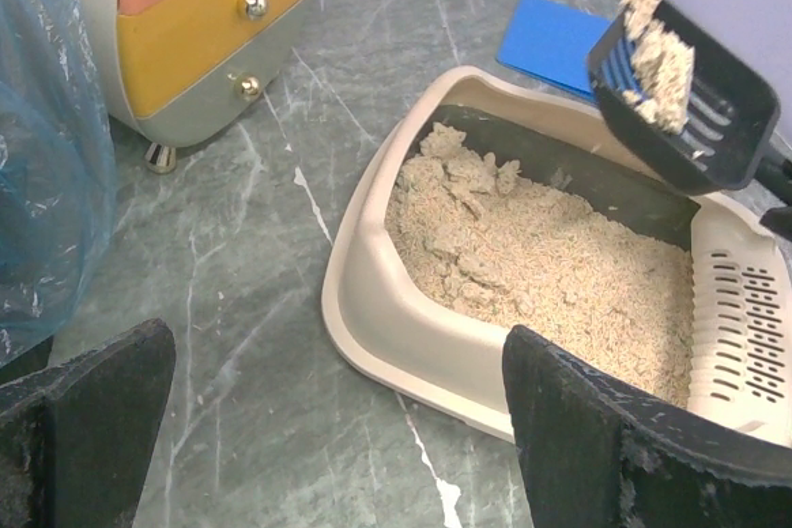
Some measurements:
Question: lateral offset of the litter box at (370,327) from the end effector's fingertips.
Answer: Approximately 1.2 cm to the right.

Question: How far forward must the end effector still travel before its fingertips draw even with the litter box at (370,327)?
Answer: The litter box at (370,327): 13.4 cm.

